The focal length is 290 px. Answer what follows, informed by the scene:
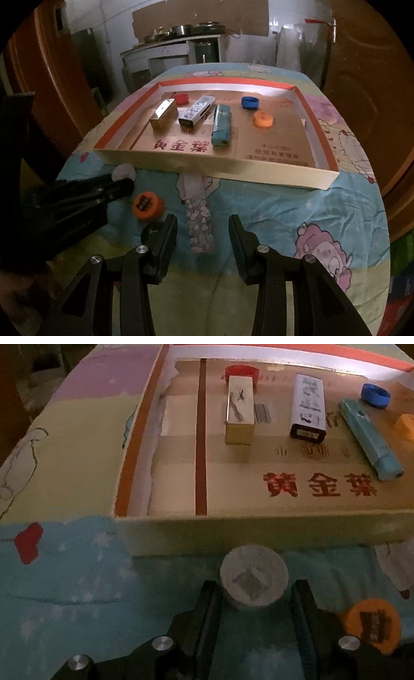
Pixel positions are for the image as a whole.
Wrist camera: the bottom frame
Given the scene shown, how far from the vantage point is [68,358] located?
4.864 ft

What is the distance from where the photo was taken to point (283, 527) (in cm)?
12.0

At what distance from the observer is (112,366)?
0.270 m

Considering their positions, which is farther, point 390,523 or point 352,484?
point 352,484

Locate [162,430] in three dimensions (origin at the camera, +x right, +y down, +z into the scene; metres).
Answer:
(-0.032, -0.056, 0.192)

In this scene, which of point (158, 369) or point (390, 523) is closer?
point (390, 523)

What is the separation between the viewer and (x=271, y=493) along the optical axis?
0.161 meters

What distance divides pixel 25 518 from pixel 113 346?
27.0 cm

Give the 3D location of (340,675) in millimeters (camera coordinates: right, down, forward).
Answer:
(35, 47, 64)

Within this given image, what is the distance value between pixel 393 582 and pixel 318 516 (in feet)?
0.208

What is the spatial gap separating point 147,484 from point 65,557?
6.3 centimetres

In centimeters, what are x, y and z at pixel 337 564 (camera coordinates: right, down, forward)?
(6.6, 2.7, 13.4)

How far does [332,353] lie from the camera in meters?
0.254

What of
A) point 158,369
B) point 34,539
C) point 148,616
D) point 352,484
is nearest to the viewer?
point 148,616

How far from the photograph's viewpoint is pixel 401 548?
0.130 meters

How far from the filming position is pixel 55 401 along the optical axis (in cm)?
22.9

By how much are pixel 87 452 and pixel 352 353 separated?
28.3 centimetres

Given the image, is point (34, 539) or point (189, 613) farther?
point (34, 539)

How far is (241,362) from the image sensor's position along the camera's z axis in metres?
0.264

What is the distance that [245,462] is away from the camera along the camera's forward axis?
6.88 inches

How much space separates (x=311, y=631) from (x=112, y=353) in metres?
0.349

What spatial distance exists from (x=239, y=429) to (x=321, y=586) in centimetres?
10.6

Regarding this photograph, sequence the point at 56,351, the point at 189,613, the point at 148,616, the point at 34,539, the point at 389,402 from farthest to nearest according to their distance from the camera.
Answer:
1. the point at 56,351
2. the point at 389,402
3. the point at 34,539
4. the point at 148,616
5. the point at 189,613
